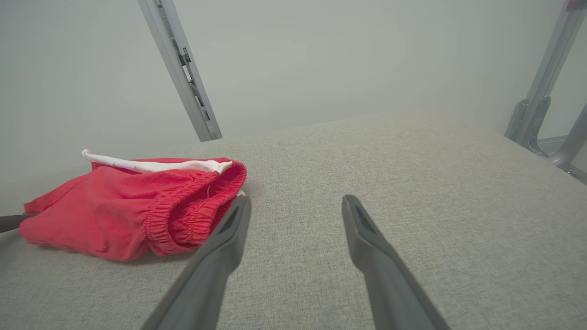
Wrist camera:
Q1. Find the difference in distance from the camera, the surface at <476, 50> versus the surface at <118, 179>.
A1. 13.9 in.

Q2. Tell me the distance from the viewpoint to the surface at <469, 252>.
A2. 6.8 in.

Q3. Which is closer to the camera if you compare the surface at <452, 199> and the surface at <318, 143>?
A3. The surface at <452, 199>.

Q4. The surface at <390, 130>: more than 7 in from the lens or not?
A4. Yep.

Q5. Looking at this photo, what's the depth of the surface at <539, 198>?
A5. 8.1 in.

